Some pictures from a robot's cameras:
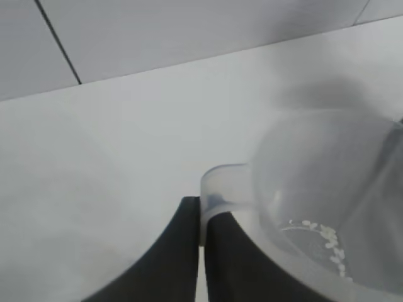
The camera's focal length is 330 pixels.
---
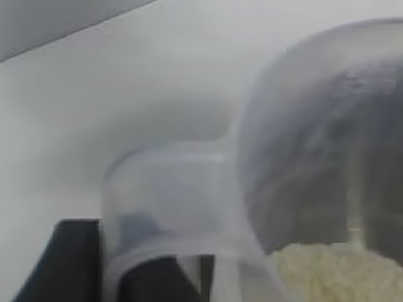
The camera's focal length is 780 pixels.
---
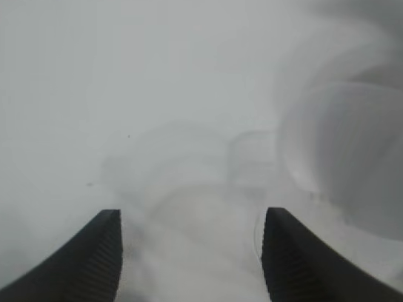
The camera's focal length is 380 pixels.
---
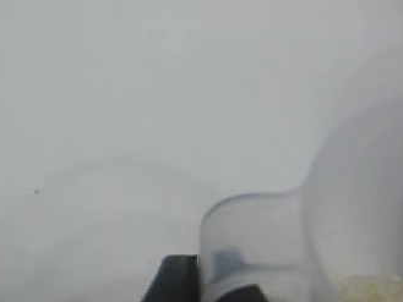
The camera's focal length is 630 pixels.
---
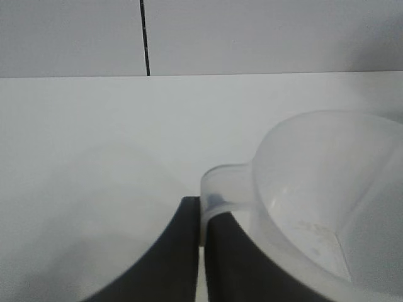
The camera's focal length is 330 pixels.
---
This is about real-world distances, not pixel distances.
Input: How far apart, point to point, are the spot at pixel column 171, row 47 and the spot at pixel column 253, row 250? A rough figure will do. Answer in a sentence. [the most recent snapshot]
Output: The estimated distance from the spot at pixel column 253, row 250 to the spot at pixel column 171, row 47 is 0.30 m.
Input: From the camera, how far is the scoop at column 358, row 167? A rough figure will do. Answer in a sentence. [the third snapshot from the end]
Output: The camera depth at the scoop at column 358, row 167 is 0.25 m.
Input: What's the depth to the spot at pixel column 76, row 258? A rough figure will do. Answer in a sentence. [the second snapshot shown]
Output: Along the camera's viewing axis, the spot at pixel column 76, row 258 is 0.10 m out.
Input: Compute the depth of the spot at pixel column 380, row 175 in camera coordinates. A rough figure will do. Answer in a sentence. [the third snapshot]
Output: The spot at pixel column 380, row 175 lies at roughly 0.25 m from the camera.
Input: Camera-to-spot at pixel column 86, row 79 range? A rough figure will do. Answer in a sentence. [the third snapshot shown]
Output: The camera is separated from the spot at pixel column 86, row 79 by 0.28 m.
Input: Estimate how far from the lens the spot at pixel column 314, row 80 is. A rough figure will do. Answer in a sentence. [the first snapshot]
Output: From the lens, the spot at pixel column 314, row 80 is about 0.43 m away.
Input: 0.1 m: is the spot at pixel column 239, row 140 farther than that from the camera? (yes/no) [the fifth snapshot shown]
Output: yes
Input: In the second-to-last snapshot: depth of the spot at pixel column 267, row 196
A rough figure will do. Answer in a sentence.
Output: The distance between the camera and the spot at pixel column 267, row 196 comes out to 0.22 m.
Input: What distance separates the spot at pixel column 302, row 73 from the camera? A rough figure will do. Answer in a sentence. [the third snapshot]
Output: The distance between the camera and the spot at pixel column 302, row 73 comes out to 0.30 m.
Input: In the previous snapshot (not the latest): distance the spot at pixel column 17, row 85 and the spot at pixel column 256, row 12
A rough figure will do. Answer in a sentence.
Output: The spot at pixel column 256, row 12 lies at a distance from the spot at pixel column 17, row 85 of about 0.12 m.
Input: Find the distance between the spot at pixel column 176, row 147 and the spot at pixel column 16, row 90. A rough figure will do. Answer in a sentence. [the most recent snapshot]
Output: The distance separating the spot at pixel column 176, row 147 and the spot at pixel column 16, row 90 is roughly 0.18 m.
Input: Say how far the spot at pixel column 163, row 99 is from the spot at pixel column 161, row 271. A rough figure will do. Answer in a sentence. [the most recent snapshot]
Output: The estimated distance from the spot at pixel column 161, row 271 to the spot at pixel column 163, row 99 is 0.29 m.
